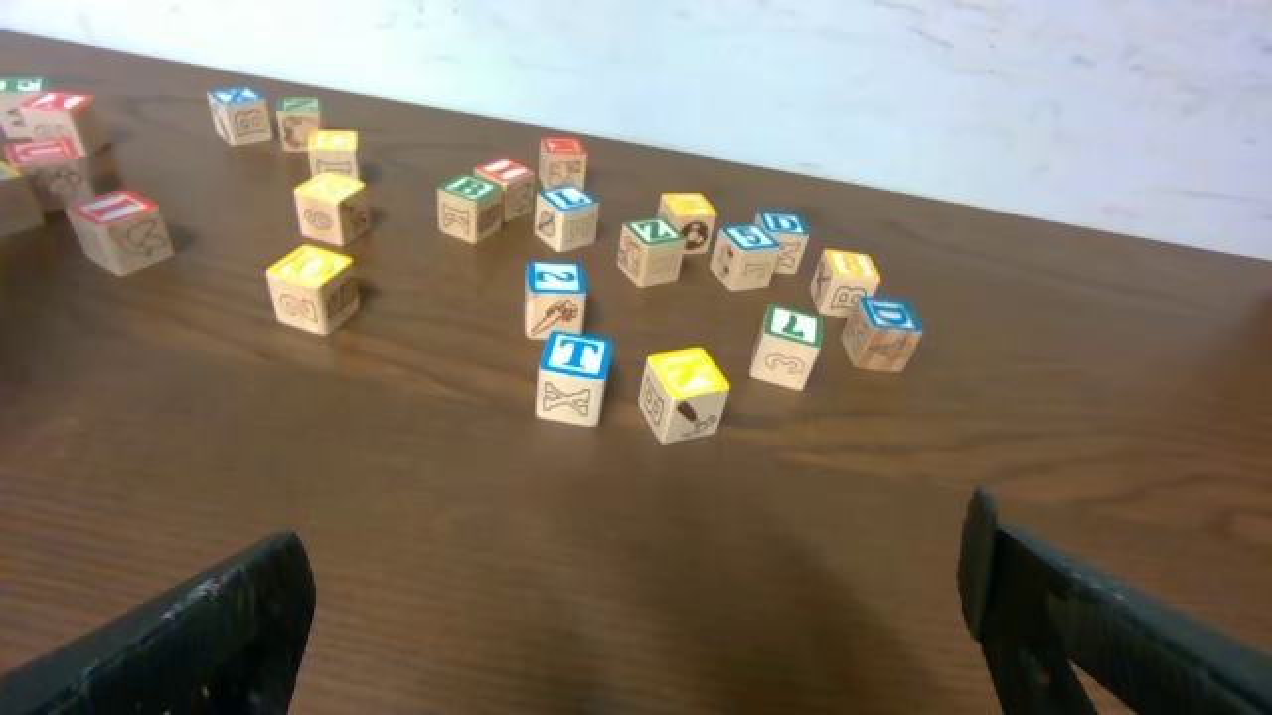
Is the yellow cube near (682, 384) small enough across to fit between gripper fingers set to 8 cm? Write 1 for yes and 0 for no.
1

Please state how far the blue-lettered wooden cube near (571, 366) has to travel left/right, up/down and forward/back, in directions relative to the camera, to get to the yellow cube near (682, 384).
Right: 4.9 cm; down: 0.8 cm; forward: 0.2 cm

